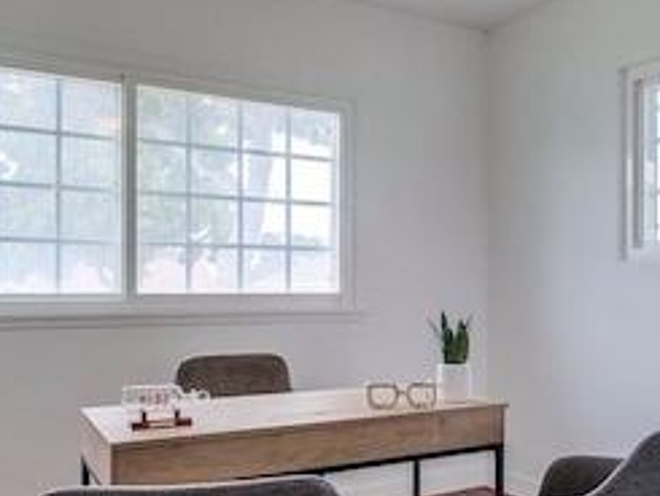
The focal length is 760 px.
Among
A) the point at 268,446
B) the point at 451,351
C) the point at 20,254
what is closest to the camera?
the point at 268,446

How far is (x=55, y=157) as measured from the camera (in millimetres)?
3350

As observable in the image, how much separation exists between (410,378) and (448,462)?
540 mm

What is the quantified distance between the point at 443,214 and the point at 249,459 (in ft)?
8.22

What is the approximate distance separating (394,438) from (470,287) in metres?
2.22

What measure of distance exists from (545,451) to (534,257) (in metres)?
1.01

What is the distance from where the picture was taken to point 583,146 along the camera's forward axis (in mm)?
3621

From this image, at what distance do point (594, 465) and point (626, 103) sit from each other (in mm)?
2003

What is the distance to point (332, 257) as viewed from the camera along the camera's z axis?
3911 mm

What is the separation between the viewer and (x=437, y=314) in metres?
4.08

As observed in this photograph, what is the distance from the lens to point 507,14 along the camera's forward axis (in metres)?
4.10

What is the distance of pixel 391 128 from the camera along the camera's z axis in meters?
4.07

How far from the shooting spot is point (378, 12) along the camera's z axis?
4.06 meters

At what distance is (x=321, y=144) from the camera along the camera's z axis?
3938 mm

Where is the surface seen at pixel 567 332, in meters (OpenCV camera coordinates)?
(1.19, 0.43, 3.66)

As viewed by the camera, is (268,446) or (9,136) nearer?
(268,446)

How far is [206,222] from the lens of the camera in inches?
142

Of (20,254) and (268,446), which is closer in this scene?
(268,446)

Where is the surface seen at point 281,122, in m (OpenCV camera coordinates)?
(-0.21, -0.59, 3.83)

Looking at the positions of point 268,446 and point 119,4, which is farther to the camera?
point 119,4

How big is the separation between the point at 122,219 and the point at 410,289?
4.90 ft

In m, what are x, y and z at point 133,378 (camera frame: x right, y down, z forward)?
(-0.82, 0.57, 3.37)

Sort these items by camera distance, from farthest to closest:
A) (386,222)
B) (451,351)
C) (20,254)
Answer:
(386,222)
(20,254)
(451,351)
